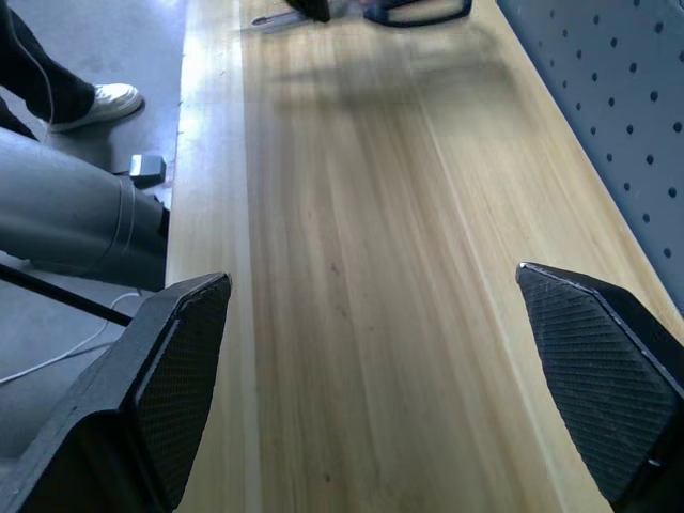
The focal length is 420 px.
The image puts point (x=202, y=162) at a depth of 30.2 centimeters.
Seen from the camera, point (x=389, y=247) lies at a depth of 25.6 centimeters.
Point (x=476, y=405) appears at a camera distance of 20.9 centimeters.
Point (x=168, y=479) has a depth from the camera of 6.7 centimeters.
Of point (x=340, y=452) and point (x=154, y=393), the more distant from the viewpoint is point (x=340, y=452).
The camera's distance to point (x=453, y=95) comes out to 31.7 centimeters.
A string stretched from point (x=202, y=162) to point (x=168, y=479) would measure 26.5 centimeters.
